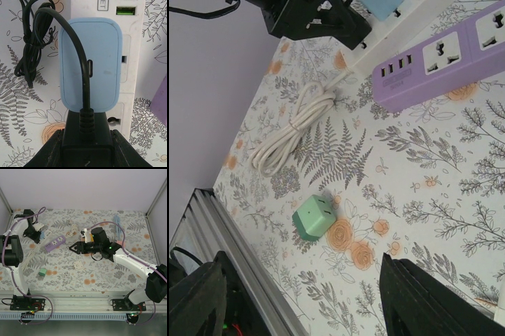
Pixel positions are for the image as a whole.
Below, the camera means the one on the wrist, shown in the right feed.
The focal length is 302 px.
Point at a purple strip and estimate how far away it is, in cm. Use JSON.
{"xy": [459, 52], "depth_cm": 27.2}
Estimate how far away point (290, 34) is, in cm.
31.0
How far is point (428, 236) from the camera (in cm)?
28.2
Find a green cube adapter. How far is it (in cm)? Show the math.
Pixel: (313, 217)
Edge pixels: (298, 233), (330, 201)
Span in the image = sqrt((330 - 298)^2 + (233 - 201)^2) = 45 px
Actual span ≈ 5.6 cm
Depth = focal length * actual span / span in the image = 302 * 5.6 / 45 = 37.6 cm
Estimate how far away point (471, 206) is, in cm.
26.2
